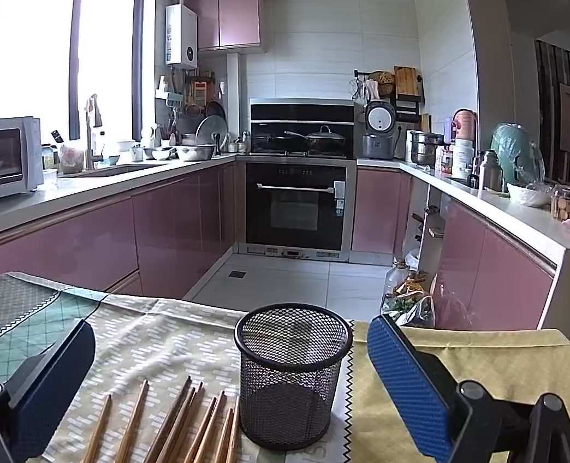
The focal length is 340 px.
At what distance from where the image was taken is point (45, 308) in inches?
15.71

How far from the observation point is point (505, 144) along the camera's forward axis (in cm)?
137.5

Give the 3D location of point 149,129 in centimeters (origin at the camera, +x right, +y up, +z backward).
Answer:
(-101.0, 78.5, -231.3)

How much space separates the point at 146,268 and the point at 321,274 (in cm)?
135.8

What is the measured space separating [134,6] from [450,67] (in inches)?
94.18

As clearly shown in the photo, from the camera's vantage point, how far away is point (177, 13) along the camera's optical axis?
2.188 meters

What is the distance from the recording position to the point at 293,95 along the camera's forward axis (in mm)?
2841

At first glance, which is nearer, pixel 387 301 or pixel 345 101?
pixel 387 301

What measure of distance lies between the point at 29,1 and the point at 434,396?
2028 mm

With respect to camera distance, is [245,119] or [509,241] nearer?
[509,241]

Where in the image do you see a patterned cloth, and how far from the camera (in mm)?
(475, 371), 323 mm

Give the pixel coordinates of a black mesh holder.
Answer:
(290, 375)

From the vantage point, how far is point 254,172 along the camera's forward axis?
2.520 m

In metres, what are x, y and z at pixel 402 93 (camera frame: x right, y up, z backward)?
(1.059, 1.182, -2.632)

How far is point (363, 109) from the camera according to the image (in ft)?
8.980

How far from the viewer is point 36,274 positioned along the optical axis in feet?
2.344

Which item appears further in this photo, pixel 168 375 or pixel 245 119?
pixel 245 119

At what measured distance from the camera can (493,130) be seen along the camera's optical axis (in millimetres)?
1560

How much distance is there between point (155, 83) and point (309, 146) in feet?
4.243
